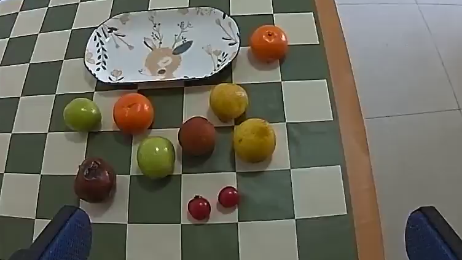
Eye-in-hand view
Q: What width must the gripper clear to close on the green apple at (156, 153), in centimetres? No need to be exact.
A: Approx. 5 centimetres.
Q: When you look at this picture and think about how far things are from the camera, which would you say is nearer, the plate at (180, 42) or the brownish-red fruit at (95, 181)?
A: The brownish-red fruit.
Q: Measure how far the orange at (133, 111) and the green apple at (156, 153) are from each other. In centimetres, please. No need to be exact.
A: Approx. 8 centimetres.
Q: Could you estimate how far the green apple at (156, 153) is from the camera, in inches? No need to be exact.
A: Approx. 20 inches.
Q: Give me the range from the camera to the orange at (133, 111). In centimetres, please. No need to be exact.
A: Approx. 54 centimetres.
